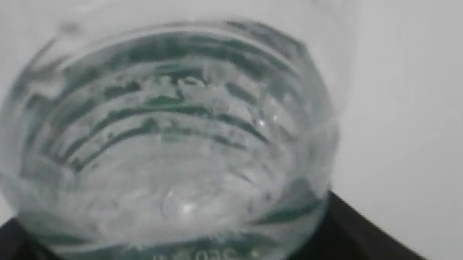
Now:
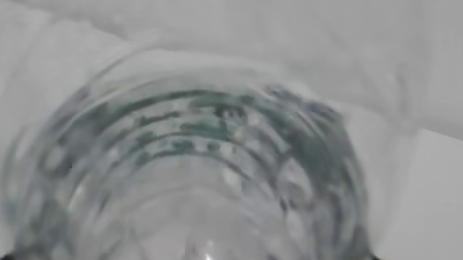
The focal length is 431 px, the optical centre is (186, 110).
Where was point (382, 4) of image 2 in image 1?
out of view
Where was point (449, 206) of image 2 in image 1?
out of view
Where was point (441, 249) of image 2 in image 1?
out of view
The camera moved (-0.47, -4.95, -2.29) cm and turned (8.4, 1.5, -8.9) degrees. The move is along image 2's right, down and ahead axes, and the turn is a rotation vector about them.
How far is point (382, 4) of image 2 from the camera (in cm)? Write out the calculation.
Same point in image 1: out of view, so can't triangulate
Estimated depth ≈ 35.3 cm
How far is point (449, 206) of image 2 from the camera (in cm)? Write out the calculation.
Same point in image 1: out of view, so can't triangulate
Estimated depth ≈ 28.8 cm
